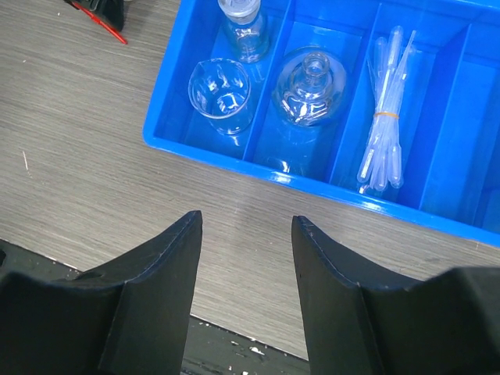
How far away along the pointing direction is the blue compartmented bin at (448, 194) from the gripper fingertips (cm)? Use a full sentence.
The forward offset of the blue compartmented bin at (448, 194) from the gripper's fingertips along the tool axis is 12.0 centimeters.
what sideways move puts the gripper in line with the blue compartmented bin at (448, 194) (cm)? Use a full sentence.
Centering the tool tip on the blue compartmented bin at (448, 194) calls for a sideways translation of 21.3 centimeters to the right.
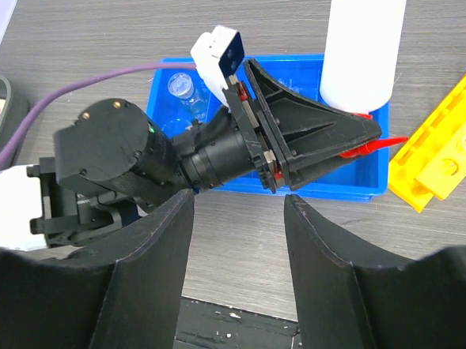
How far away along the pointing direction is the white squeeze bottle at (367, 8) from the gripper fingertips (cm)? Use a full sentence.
The forward offset of the white squeeze bottle at (367, 8) from the gripper's fingertips along the tool axis is 16.0 centimeters.
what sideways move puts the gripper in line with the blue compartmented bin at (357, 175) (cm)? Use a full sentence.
Centering the tool tip on the blue compartmented bin at (357, 175) calls for a sideways translation of 17.3 centimeters to the right.
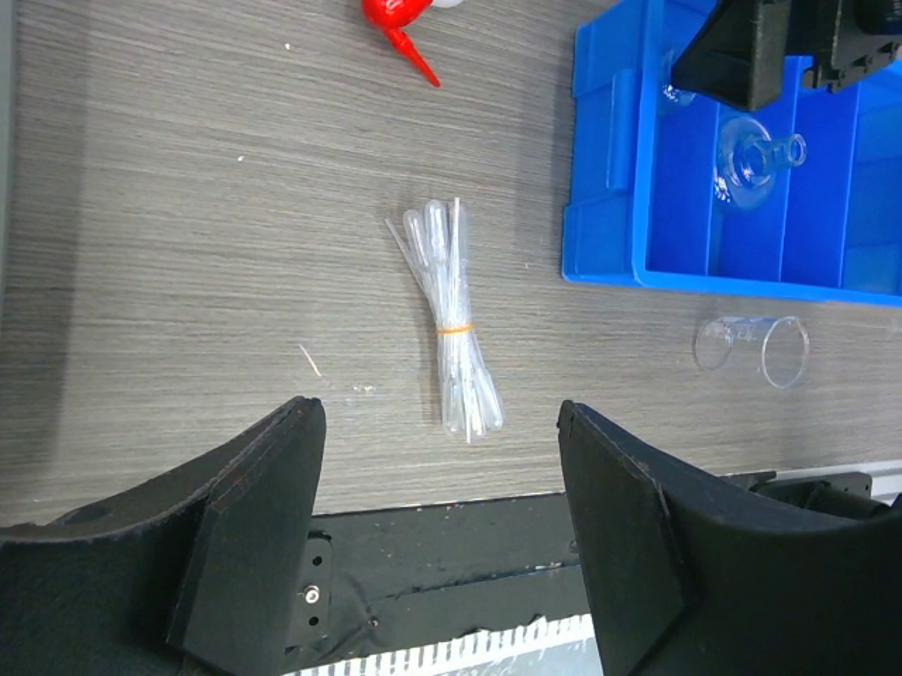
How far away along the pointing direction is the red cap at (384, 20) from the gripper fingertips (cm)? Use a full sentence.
The forward offset of the red cap at (384, 20) from the gripper's fingertips along the tool axis is 25.8 centimeters.
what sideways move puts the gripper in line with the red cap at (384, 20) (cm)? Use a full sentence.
Centering the tool tip on the red cap at (384, 20) calls for a sideways translation of 3.3 centimeters to the left.
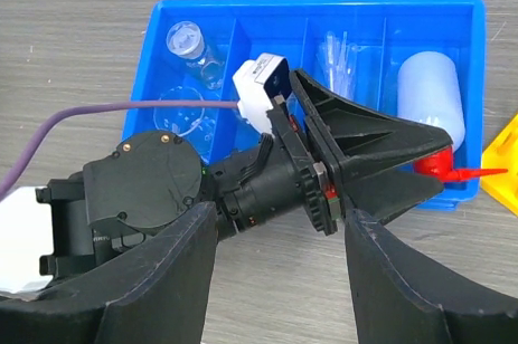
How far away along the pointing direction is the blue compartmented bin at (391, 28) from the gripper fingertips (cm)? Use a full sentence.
The forward offset of the blue compartmented bin at (391, 28) from the gripper's fingertips along the tool axis is 32.8 centimeters.
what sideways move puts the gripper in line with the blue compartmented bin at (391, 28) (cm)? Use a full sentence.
Centering the tool tip on the blue compartmented bin at (391, 28) calls for a sideways translation of 11.1 centimeters to the right.
